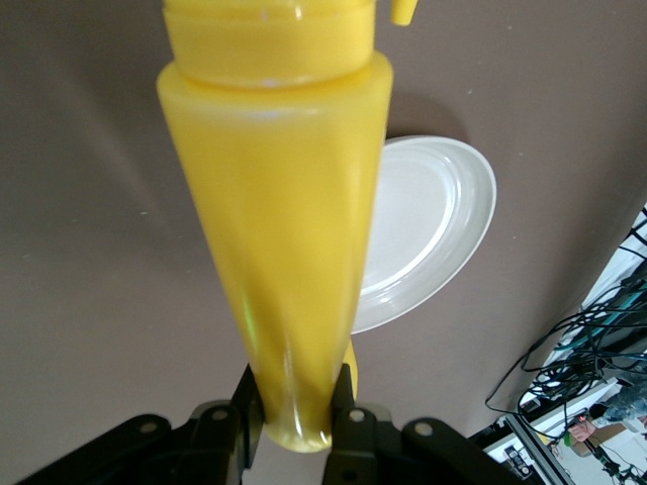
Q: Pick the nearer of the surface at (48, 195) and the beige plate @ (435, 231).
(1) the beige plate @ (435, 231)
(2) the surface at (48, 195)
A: (2)
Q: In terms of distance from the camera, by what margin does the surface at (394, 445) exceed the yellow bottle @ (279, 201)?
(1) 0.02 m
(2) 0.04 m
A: (2)
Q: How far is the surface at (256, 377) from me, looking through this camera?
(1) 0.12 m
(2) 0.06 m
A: (1)
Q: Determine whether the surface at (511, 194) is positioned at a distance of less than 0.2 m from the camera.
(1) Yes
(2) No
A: (2)
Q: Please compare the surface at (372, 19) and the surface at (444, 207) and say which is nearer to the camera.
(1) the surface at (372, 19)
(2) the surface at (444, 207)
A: (1)
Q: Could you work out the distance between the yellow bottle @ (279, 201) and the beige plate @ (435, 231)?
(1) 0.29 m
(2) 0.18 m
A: (1)
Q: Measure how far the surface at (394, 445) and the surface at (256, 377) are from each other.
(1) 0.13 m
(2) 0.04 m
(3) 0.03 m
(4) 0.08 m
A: (2)
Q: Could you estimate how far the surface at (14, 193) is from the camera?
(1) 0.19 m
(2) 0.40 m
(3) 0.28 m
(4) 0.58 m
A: (1)
